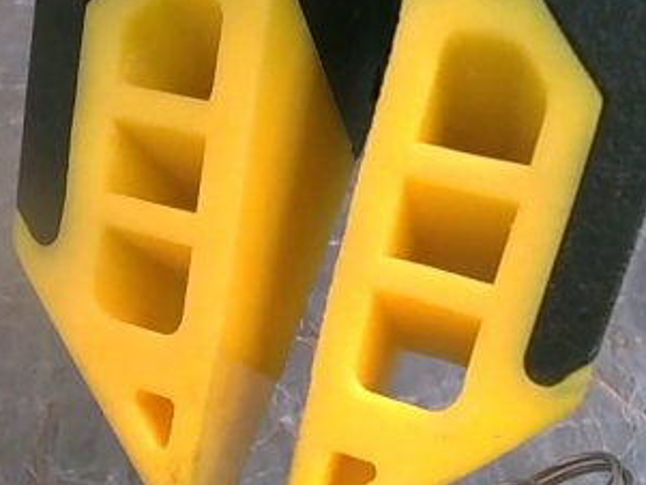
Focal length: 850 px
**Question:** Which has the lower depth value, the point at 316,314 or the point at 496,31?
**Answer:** point at 496,31

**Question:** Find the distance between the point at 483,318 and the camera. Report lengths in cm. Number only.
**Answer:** 8

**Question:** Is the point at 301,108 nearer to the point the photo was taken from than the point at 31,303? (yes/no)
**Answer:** yes

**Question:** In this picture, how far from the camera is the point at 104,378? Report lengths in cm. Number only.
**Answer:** 9

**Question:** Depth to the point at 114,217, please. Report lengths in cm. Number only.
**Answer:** 9

